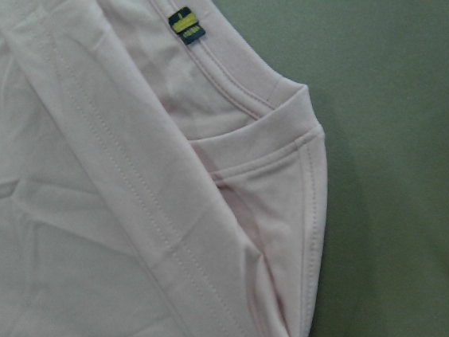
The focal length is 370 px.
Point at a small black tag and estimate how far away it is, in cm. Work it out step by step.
Position in the image: (184, 21)
Edges: (176, 32), (196, 19)
Size in pixels = √((196 − 176)² + (32 − 19)²) = 24 px
Actual size ≈ 1.1 cm
Depth = focal length × actual size / size in pixels = 370 × 1.1 / 24 = 17.0 cm
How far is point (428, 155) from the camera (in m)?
0.17
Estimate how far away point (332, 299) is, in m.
0.17
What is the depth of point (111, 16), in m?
0.18
